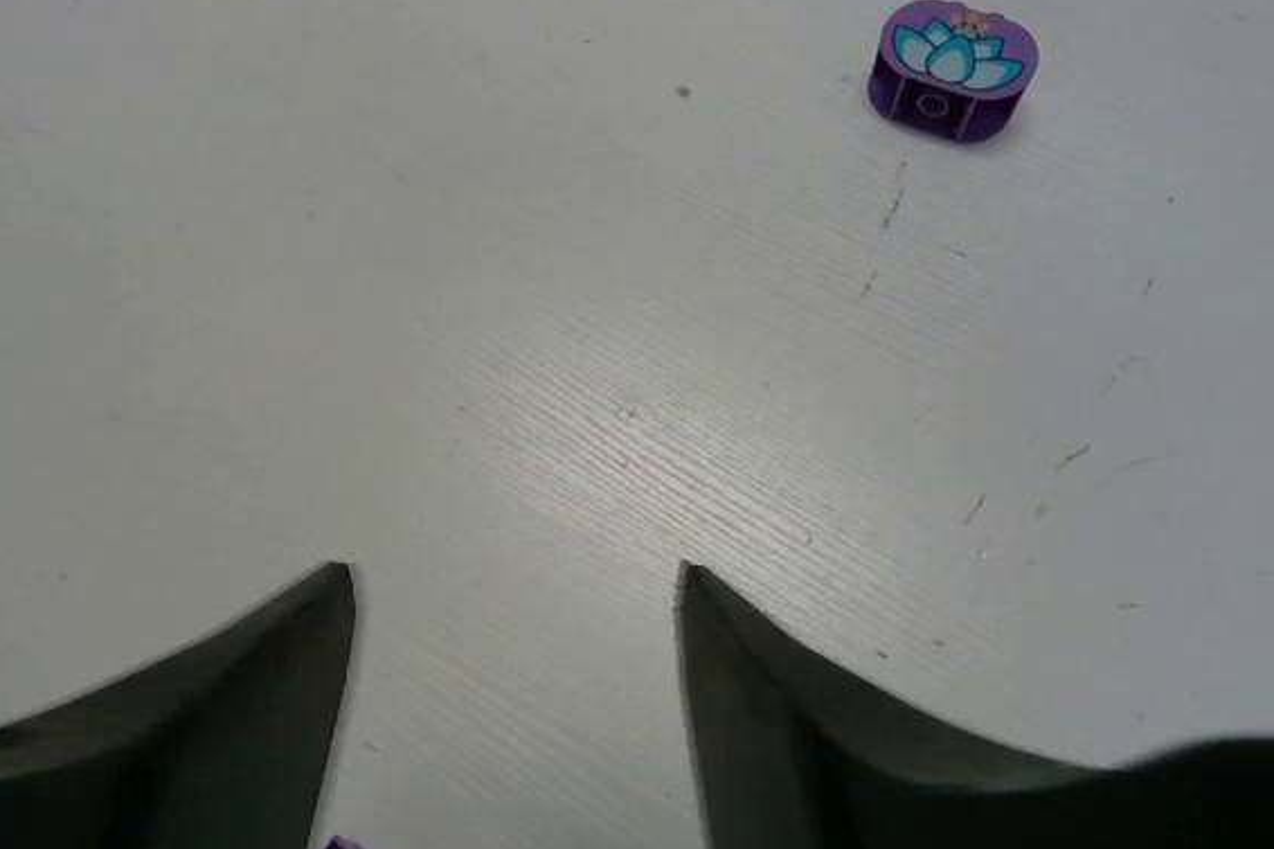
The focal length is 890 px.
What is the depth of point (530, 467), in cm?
38.3
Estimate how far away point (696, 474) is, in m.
0.370
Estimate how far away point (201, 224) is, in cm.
44.0
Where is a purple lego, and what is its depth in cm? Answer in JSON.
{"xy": [955, 68], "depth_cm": 35.7}
